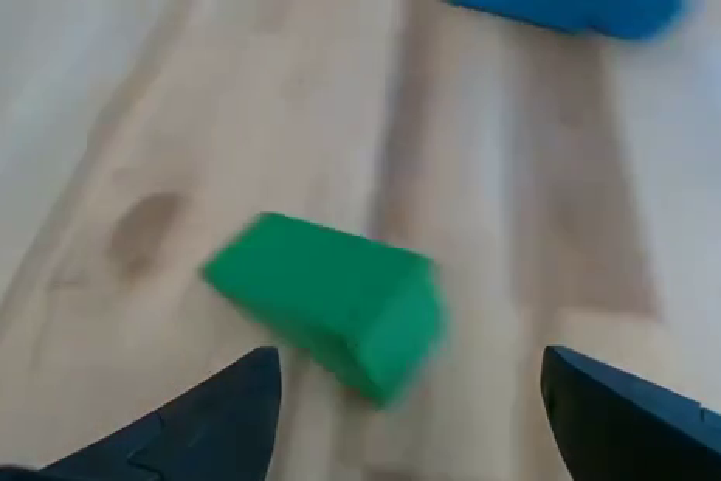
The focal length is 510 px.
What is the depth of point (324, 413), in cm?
12.3
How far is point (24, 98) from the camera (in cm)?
17.9
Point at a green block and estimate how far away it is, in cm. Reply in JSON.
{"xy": [331, 286], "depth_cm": 11.9}
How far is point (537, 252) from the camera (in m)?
0.152
